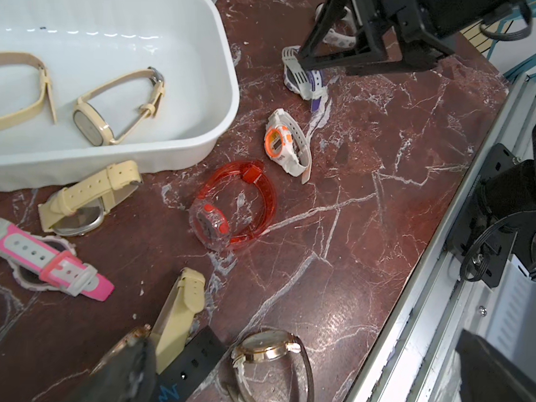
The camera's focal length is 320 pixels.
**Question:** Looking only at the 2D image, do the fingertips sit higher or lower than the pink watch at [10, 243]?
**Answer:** lower

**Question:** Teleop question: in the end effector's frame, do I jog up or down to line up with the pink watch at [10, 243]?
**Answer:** down

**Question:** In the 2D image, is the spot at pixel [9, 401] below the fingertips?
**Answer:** yes

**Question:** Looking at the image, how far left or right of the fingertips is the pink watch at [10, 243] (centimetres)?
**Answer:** left 17.5

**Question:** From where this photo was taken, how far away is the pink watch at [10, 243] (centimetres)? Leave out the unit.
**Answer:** 18.7

